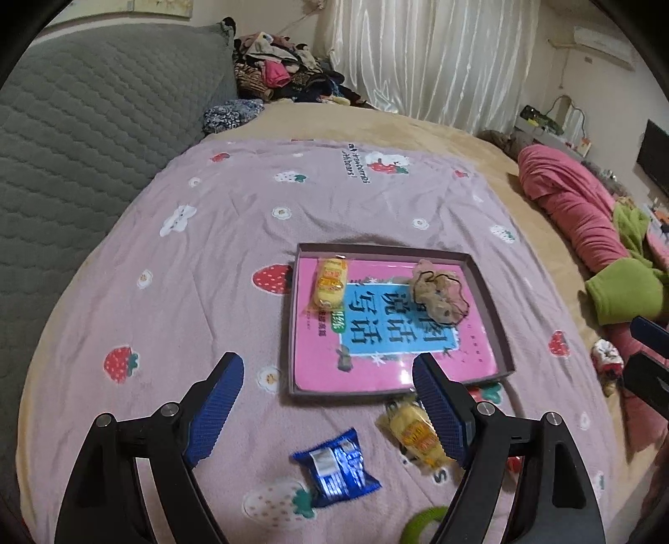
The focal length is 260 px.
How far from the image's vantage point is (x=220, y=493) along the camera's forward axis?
18.6 centimetres

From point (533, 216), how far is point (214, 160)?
3.281 feet

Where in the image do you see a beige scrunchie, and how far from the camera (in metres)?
[436, 293], 0.345 metres

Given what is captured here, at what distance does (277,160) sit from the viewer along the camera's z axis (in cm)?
61.4

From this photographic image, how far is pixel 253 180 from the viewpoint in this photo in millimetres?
536

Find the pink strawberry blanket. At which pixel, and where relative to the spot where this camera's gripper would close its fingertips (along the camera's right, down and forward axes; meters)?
(209, 251), offset (-0.202, -0.093, 0.266)

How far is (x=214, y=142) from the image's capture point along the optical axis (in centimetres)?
69.1

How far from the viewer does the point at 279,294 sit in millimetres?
366

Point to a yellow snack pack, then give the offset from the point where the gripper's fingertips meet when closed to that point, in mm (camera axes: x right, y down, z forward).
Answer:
(330, 283), offset (0, -40, 222)

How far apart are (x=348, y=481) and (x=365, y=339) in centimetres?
18.2

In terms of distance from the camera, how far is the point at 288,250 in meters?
0.42

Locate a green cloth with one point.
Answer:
(622, 293)

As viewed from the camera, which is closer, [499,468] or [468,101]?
[499,468]

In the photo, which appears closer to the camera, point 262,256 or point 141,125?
point 262,256

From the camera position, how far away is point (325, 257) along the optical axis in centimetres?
40.7

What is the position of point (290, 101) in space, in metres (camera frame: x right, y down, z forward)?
(-0.250, -1.148, 1.287)

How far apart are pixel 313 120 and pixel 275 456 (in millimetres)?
1157

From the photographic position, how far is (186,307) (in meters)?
0.33

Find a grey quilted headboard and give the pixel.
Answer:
(84, 147)

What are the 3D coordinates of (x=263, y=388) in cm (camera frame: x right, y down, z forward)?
(-7.9, 11.8, 28.0)

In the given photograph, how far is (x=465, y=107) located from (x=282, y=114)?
213.1cm

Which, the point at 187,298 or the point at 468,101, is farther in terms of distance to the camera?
the point at 468,101

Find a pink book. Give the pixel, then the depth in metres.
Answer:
(376, 318), 0.352 metres
